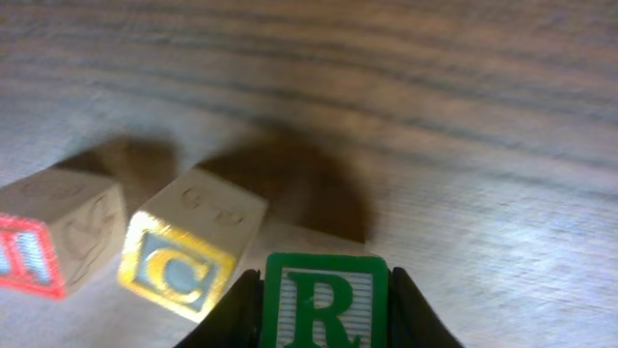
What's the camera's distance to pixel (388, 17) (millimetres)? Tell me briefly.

Pixel (388, 17) sits 80 millimetres from the camera.

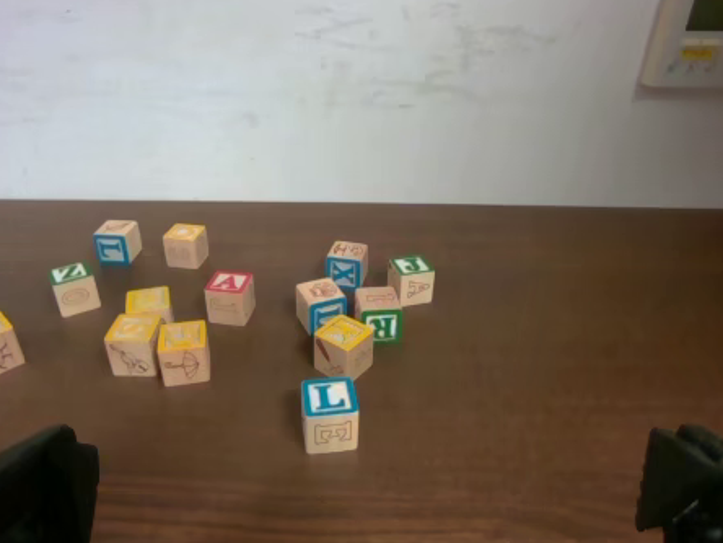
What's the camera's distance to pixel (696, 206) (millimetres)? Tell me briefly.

Pixel (696, 206) sits 657 millimetres from the camera.

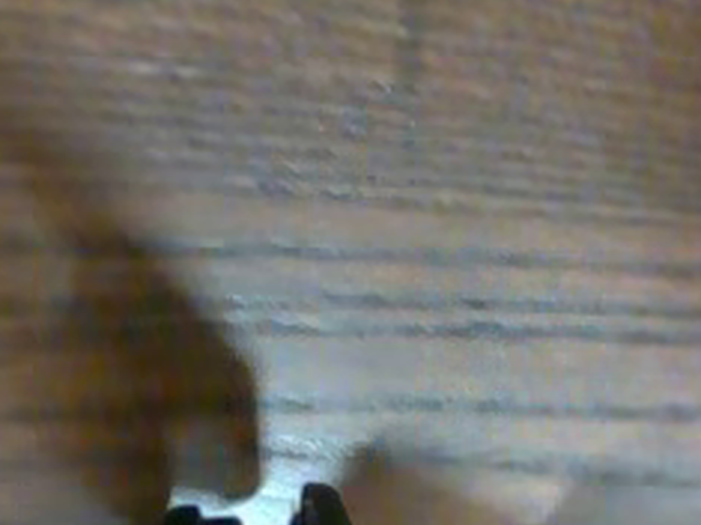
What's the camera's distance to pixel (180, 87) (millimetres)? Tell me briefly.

Pixel (180, 87) sits 85 millimetres from the camera.

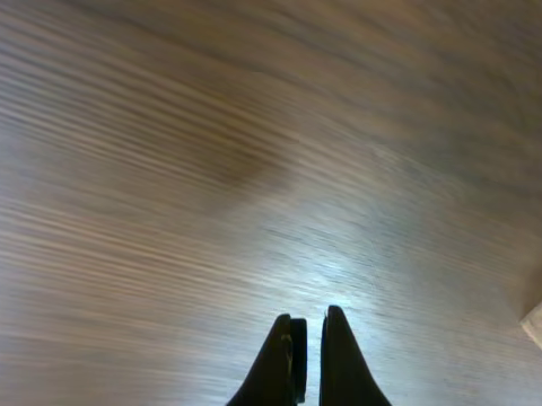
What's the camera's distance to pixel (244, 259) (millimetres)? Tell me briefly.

Pixel (244, 259) sits 122 millimetres from the camera.

